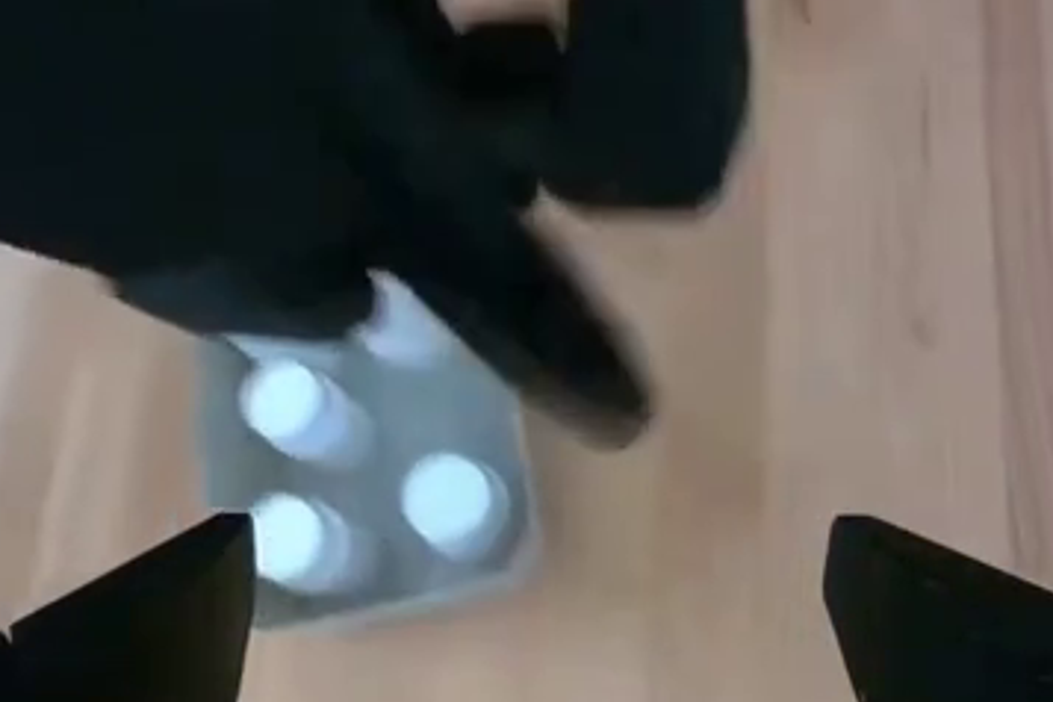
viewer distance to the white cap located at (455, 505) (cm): 37.7
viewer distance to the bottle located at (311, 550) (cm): 39.3
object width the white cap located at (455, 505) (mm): 44
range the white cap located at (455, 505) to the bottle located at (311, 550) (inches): 2.5
